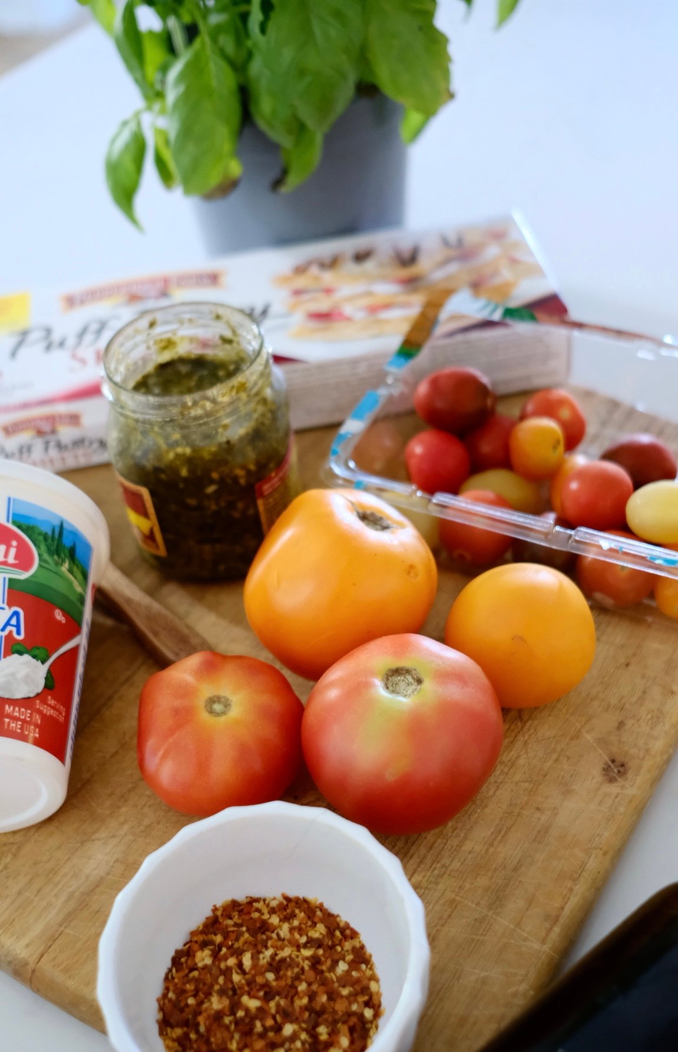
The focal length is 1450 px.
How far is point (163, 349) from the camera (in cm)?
55.3
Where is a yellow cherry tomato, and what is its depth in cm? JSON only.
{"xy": [508, 488], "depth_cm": 55.3}
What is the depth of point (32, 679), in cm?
47.1
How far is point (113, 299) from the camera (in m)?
0.627
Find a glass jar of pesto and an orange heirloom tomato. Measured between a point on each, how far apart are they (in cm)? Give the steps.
Glass jar of pesto: at (198, 438), depth ~ 51.8 cm
Orange heirloom tomato: at (337, 577), depth ~ 48.2 cm
Gap in the image plane ~ 7.0 cm
Depth gap = 51.8 - 48.2 = 3.6 cm
Straight-line distance = sqrt(gap in the image plane**2 + depth gap**2) = sqrt(7.0**2 + 3.6**2) = 7.9 cm
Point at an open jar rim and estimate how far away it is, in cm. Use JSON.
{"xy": [168, 329], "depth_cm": 55.2}
